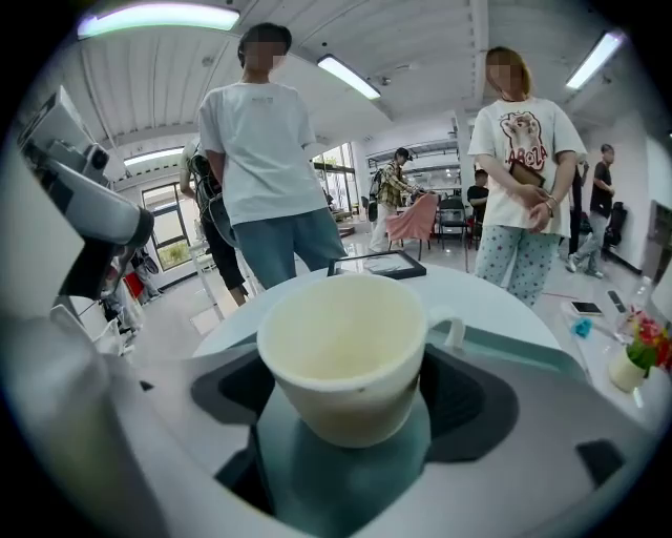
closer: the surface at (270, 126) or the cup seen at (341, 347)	the cup seen at (341, 347)
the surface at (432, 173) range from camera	2.655 metres
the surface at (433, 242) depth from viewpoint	2.760 metres
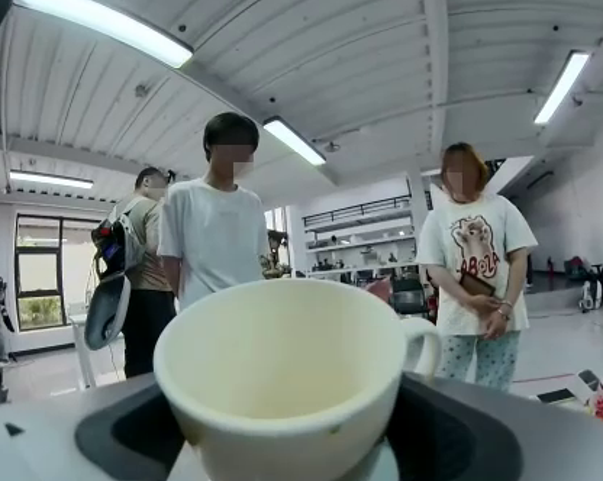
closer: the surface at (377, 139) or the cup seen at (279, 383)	the cup seen at (279, 383)
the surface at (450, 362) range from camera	0.812 metres
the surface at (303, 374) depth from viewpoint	0.091 metres
